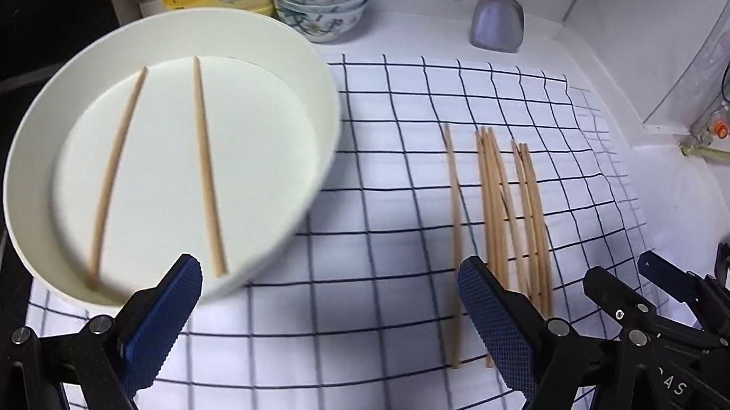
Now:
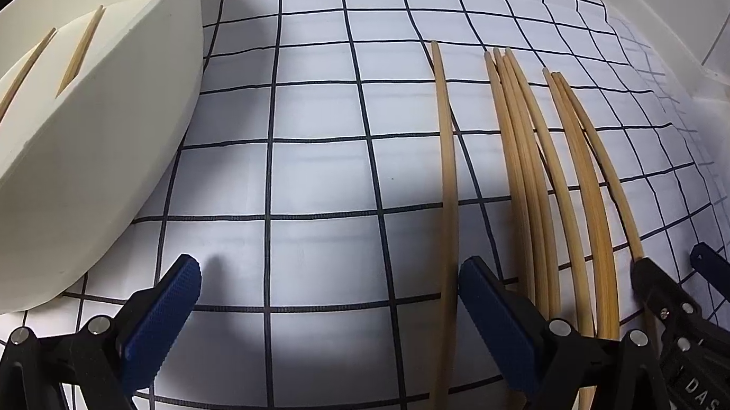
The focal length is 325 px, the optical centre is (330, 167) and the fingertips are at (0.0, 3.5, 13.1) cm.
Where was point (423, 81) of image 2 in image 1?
[438, 152]
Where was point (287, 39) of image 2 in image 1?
[351, 114]
